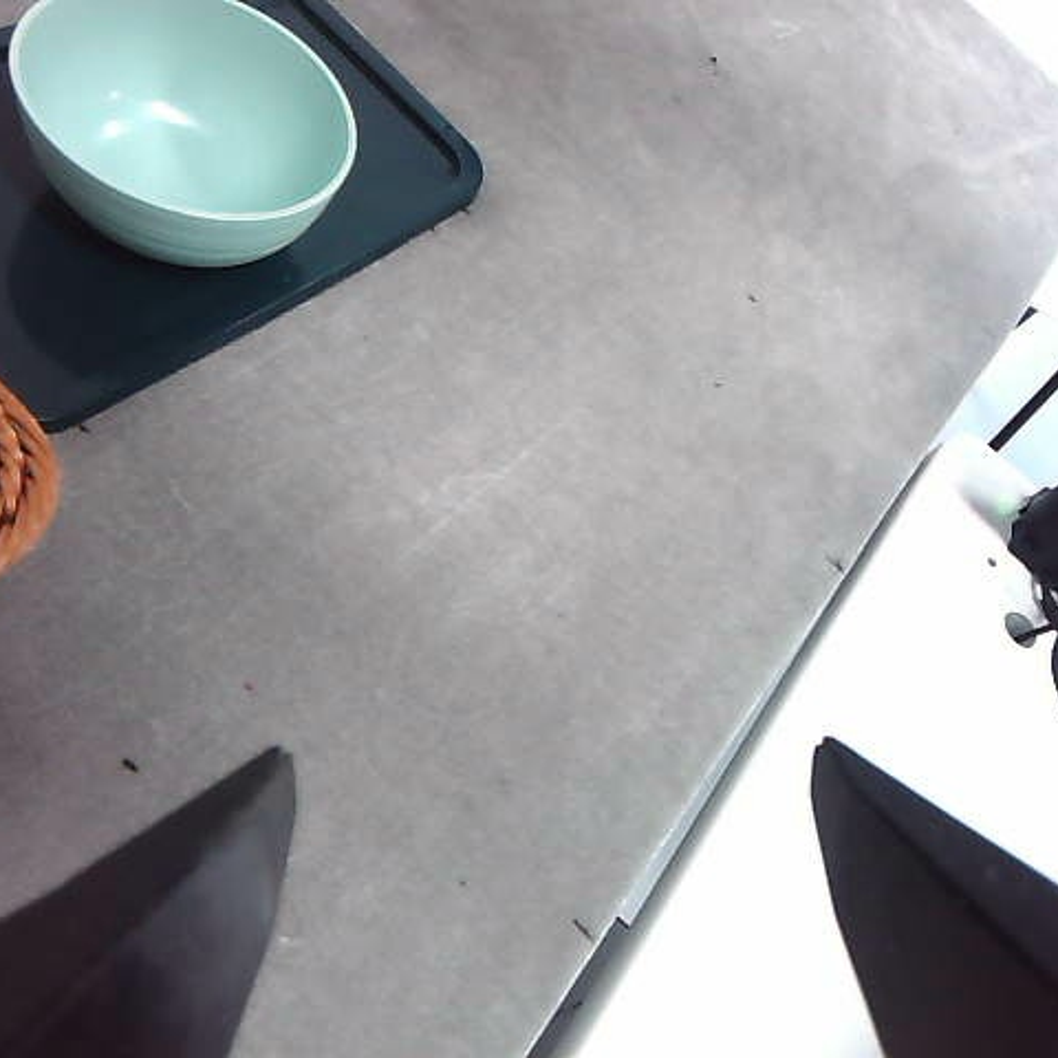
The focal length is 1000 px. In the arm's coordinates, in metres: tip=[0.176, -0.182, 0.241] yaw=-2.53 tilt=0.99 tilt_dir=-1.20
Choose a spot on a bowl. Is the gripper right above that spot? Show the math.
Bowl: at (184, 122)
Going straight down, the gripper lands at: (300, 1025)
Gap right in the image ≈ -0.101 m
Gap up in the image ≈ 0.337 m
Image right, in the arm's axes = (cos(yaw), sin(yaw)) = (cos(-2.53), sin(-2.53)) = (-0.819, -0.574)
Image up, in the arm's axes = (-sin(yaw), cos(yaw)) = (0.574, -0.819)
Move = gap right * image right + gap up * image up = -0.101 * (-0.819, -0.574) + 0.337 * (0.574, -0.819) = (0.276, -0.218) m
Goal = tip + move = (0.176, -0.182) + (0.276, -0.218) = (0.452, -0.400) m
Length of the move = sqrt(0.276^2 + (-0.218)^2) = 0.352 m
Lined up (within 0.02 m)? 0.352 >= 0.02, so no
